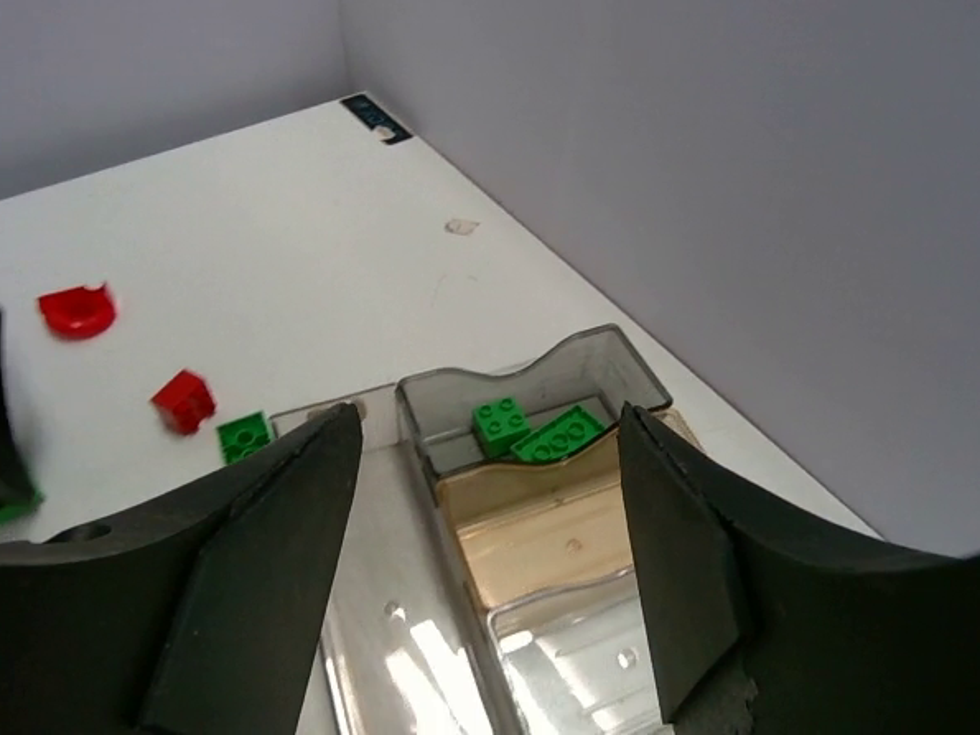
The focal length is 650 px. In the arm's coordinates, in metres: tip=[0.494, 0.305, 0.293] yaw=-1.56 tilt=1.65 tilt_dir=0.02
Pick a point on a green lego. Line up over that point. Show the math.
Green lego: at (499, 421)
Spot straight below the gripper: (459, 724)
Error right in the image ≈ 0.014 m
Error up in the image ≈ 0.181 m
Image right, in the arm's axes = (cos(yaw), sin(yaw)) = (cos(-1.56), sin(-1.56)) = (0.011, -1.000)
Image up, in the arm's axes = (-sin(yaw), cos(yaw)) = (1.000, 0.011)
Move = error right × image right + error up × image up = 0.014 × (0.011, -1.000) + 0.181 × (1.000, 0.011) = (0.181, -0.012) m
Target = tip + move = (0.494, 0.305) + (0.181, -0.012) = (0.675, 0.293) m
Length of the move = √(0.181² + (-0.012)²) = 0.181 m
Lined up before the move (within 0.02 m)? 0.181 ≥ 0.02, so no
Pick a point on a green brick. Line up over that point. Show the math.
Green brick: at (246, 434)
Spot straight below the gripper: (459, 724)
Error right in the image ≈ -0.154 m
Error up in the image ≈ 0.162 m
Image right, in the arm's axes = (cos(yaw), sin(yaw)) = (cos(-1.56), sin(-1.56)) = (0.011, -1.000)
Image up, in the arm's axes = (-sin(yaw), cos(yaw)) = (1.000, 0.011)
Move = error right × image right + error up × image up = -0.154 × (0.011, -1.000) + 0.162 × (1.000, 0.011) = (0.160, 0.156) m
Target = tip + move = (0.494, 0.305) + (0.160, 0.156) = (0.654, 0.461) m
Length of the move = √(0.160² + 0.156²) = 0.223 m
Lined up before the move (within 0.02 m)? 0.223 ≥ 0.02, so no
